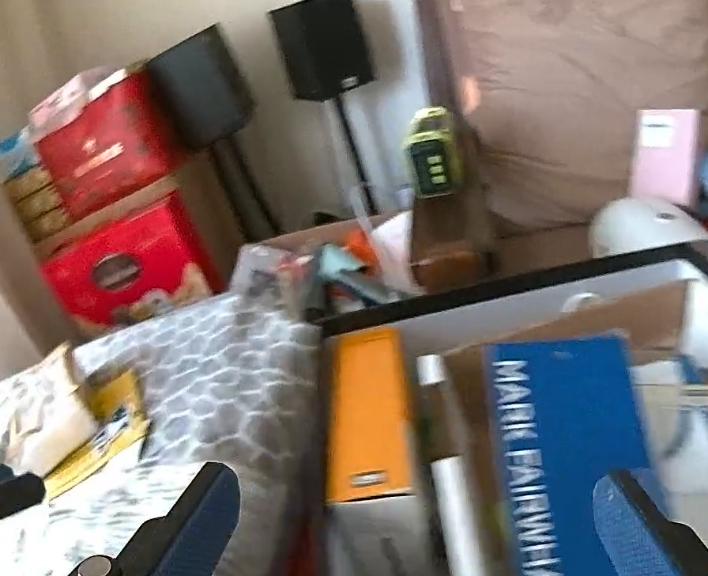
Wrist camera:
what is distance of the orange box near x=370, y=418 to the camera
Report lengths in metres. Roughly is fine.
0.24
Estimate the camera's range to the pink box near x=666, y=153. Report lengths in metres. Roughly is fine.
0.65
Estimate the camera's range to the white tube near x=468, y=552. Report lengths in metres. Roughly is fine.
0.16
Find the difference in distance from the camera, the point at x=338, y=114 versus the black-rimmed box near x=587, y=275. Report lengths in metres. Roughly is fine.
0.71
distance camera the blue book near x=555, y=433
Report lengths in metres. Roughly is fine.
0.19
